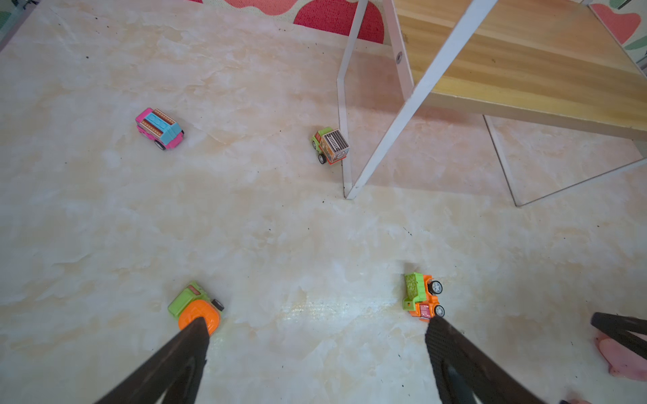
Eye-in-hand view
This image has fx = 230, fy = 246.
gripper has to go right for the green box truck at pixel x=330, y=145? (yes/no)

yes

Along the approach axis, how far is the orange dump truck at pixel x=421, y=295 ahead of the jaws, in cm?

11

from the fingertips, is the green mixer truck at pixel x=195, y=304 under 6cm away
(yes/no)

no

